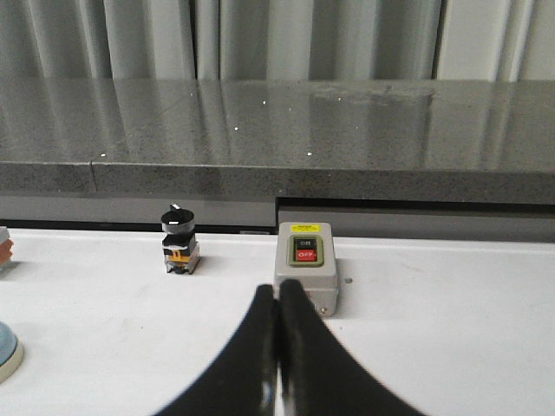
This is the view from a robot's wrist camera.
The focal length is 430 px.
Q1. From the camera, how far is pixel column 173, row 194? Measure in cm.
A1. 53.0

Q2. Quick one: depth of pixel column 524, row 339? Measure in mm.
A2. 377

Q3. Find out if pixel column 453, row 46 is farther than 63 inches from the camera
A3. No.

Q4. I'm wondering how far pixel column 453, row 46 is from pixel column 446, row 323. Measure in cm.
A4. 81.1

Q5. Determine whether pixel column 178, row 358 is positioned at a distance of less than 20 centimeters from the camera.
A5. No.

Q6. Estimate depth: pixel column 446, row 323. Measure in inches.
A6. 15.5

